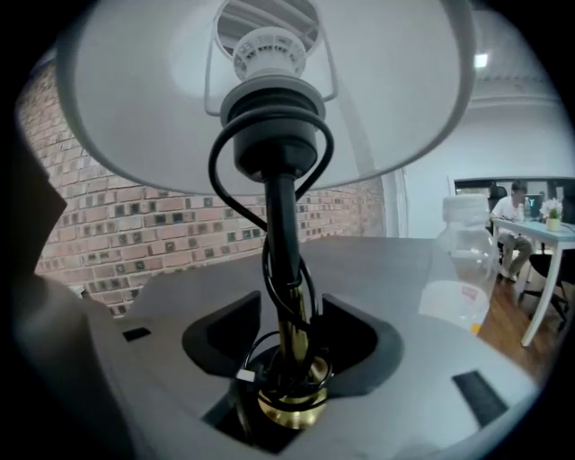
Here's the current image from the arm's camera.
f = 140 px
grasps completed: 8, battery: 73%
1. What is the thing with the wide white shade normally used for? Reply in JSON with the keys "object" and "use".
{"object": "lamp", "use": "lighting up a room or table"}
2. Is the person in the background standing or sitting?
Sitting
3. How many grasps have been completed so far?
8 grasps
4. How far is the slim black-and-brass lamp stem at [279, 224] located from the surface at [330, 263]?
45.4 centimeters
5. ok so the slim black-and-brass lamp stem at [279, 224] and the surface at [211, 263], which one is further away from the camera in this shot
the surface at [211, 263]
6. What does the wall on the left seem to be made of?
It seems to be made of reddish and pale bricks.
